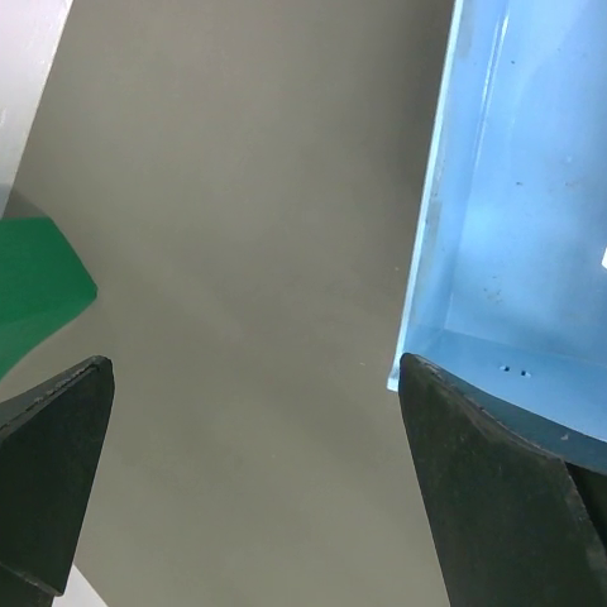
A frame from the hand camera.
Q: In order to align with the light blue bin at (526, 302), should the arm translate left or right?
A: right
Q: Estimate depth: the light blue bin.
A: 21.2 cm
